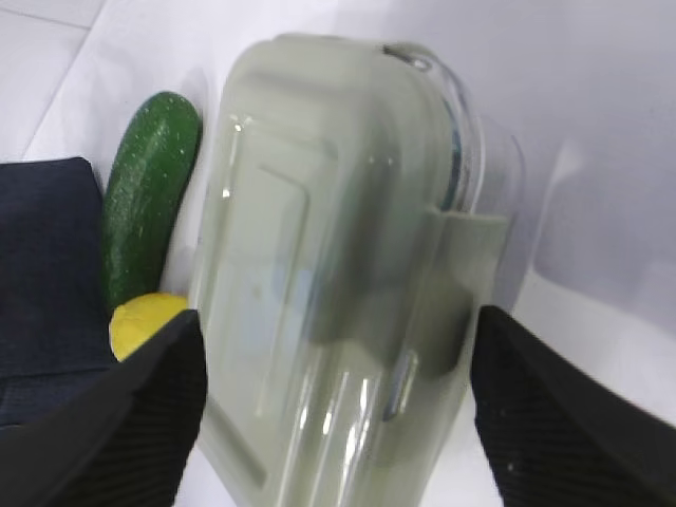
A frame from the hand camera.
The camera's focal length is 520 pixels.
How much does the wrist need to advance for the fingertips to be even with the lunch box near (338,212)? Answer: 0.007 meters
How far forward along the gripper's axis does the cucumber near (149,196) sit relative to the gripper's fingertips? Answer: 0.195 meters
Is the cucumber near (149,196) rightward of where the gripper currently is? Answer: no
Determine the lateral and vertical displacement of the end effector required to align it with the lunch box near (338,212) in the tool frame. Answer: 0.001 meters right, then 0.030 meters up
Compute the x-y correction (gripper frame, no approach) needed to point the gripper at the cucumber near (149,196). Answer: 0.107 meters left, then 0.035 meters down
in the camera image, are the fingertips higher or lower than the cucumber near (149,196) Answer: lower
